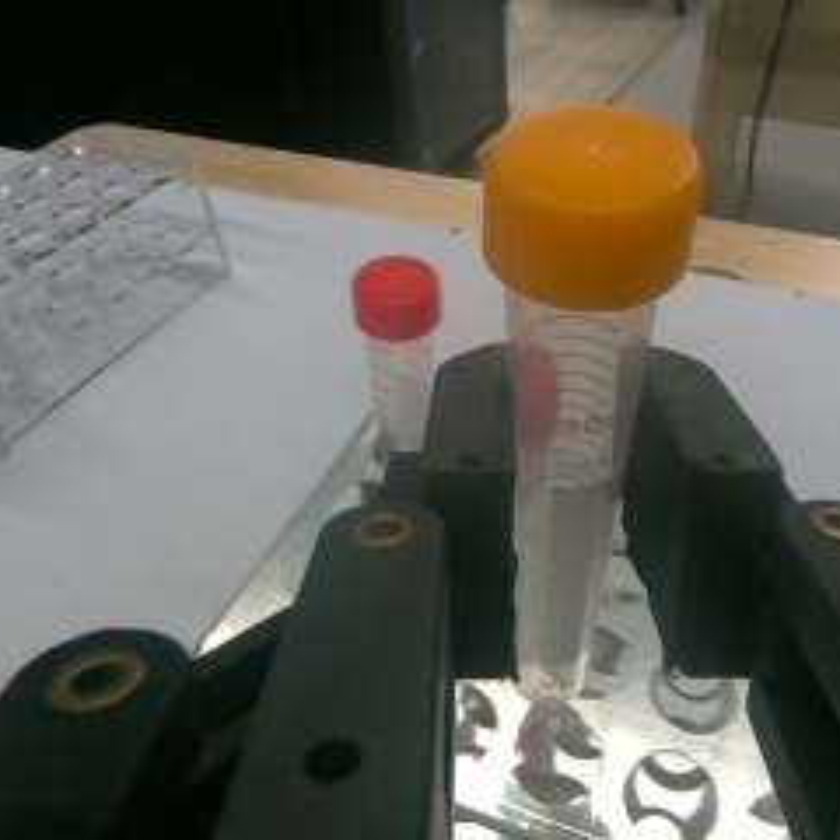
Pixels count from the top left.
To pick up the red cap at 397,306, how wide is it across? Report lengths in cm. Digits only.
1.9
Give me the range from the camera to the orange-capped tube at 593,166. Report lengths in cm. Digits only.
6.5
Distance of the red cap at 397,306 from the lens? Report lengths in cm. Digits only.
17.5
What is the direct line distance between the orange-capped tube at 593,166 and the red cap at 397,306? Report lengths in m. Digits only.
0.115
